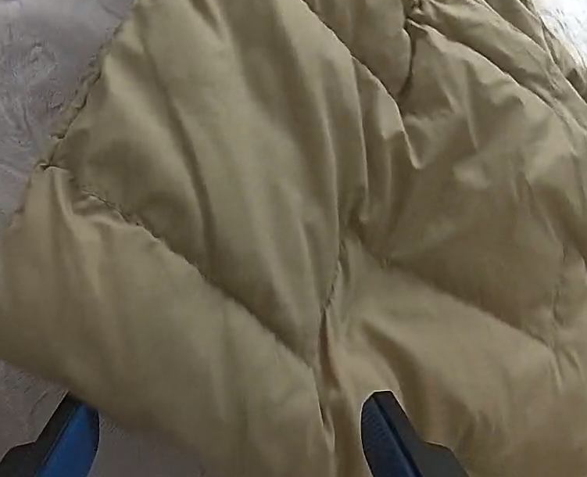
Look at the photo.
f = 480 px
[INFO] less depth (pixel <25, 224> vs pixel <321, 429>): Pixel <25, 224>.
[INFO] less depth (pixel <81, 210> vs pixel <498, 118>): Pixel <81, 210>.
[INFO] less depth (pixel <124, 94> vs pixel <22, 472>): Pixel <22, 472>.
[INFO] measured distance pixel <498, 118> to pixel <124, 94>: 14.6 cm.
[INFO] pixel <528, 204> distance from viewpoint: 18.4 cm.
